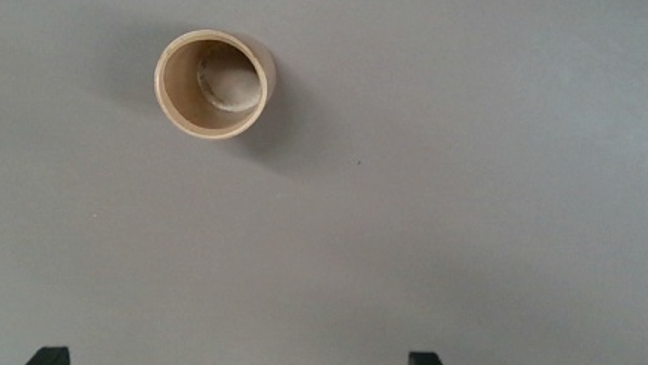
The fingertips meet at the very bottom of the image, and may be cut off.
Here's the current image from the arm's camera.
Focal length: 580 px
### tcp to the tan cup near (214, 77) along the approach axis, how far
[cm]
37.9 cm.

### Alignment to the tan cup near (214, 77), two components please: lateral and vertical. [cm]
4.8 cm left; 8.8 cm up.

